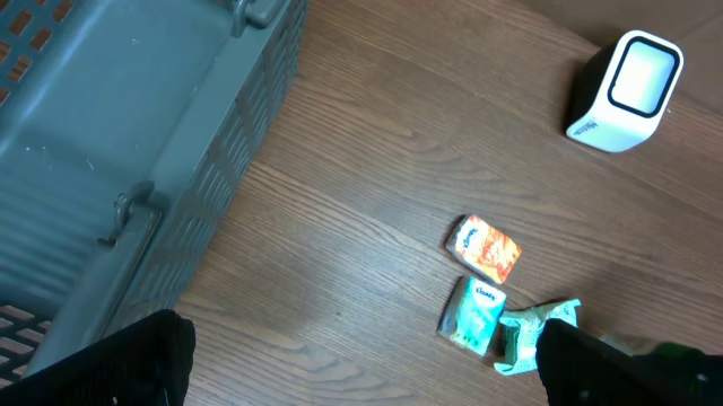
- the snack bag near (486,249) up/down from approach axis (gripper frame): down: 16.0 centimetres
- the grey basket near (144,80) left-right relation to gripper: left
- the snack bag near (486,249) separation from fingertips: 35.7 centimetres
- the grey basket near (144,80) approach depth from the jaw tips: 34.1 centimetres
